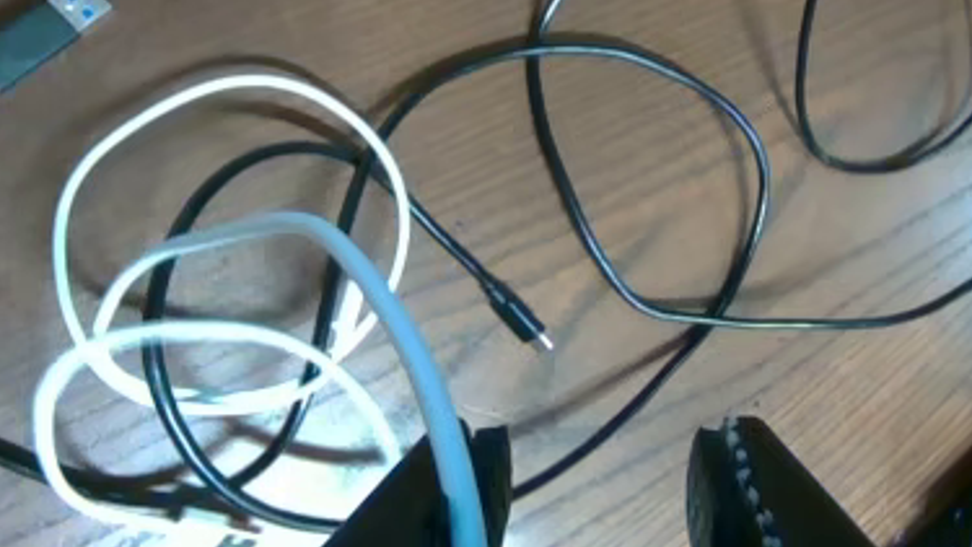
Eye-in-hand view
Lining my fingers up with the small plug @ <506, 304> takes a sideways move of 1.4 in to the left.
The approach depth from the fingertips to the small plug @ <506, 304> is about 7.2 in.
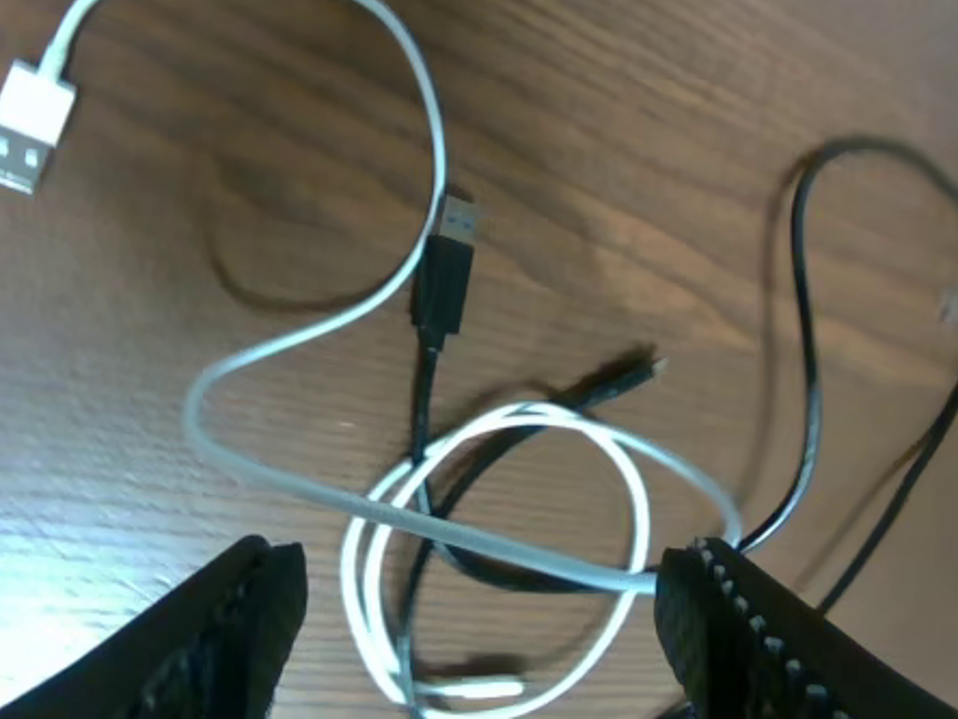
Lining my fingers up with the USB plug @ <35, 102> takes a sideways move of 4.1 in to the left.
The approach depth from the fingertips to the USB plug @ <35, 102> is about 3.9 in.
